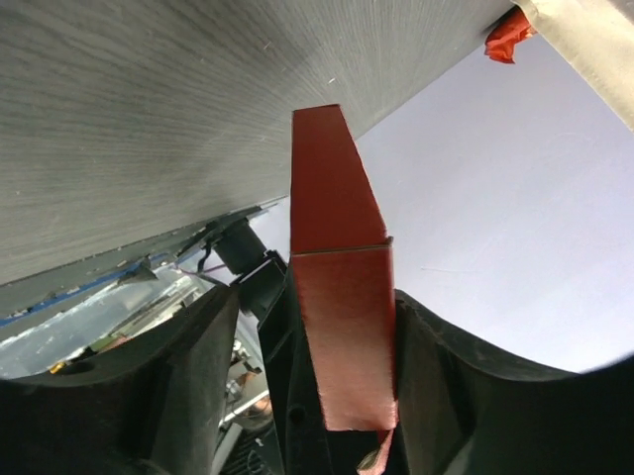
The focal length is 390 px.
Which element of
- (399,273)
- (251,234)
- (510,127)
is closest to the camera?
(251,234)

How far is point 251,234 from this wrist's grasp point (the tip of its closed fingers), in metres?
0.409

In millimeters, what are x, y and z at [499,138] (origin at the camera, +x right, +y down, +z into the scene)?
(354, -198, 753)

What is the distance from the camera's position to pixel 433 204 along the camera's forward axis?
80.1 centimetres

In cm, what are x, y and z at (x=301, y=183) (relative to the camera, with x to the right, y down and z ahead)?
(-0.5, -1.7, 12.0)

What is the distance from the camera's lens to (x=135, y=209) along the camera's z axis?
229mm

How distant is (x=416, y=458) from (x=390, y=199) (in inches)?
29.24

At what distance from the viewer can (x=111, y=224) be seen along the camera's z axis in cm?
22.2

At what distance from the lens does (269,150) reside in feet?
1.104

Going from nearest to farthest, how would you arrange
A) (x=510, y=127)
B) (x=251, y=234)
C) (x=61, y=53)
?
(x=61, y=53)
(x=251, y=234)
(x=510, y=127)

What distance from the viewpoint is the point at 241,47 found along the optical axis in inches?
5.40

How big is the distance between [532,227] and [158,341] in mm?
838

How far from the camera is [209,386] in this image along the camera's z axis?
10.1 cm

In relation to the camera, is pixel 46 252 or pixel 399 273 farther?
pixel 399 273

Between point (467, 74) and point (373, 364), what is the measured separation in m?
0.761

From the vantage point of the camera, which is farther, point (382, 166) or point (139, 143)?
point (382, 166)

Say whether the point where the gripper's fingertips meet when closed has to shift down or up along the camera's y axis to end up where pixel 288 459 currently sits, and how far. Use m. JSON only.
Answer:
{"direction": "down", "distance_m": 0.086}

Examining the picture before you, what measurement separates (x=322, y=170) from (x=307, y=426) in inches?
5.02

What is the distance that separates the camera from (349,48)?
0.222m

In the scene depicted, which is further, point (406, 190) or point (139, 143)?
point (406, 190)

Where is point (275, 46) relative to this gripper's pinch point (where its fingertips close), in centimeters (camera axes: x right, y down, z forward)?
(-1.4, -9.6, 0.6)

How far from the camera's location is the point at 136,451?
0.065 metres

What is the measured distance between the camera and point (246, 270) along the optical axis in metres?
0.536

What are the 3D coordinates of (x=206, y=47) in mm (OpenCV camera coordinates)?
(-35, -61, 123)

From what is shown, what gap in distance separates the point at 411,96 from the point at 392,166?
13.9cm

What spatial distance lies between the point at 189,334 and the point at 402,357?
5.7cm

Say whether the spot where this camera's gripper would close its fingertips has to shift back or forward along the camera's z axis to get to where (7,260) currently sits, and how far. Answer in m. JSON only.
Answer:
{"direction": "forward", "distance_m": 0.020}
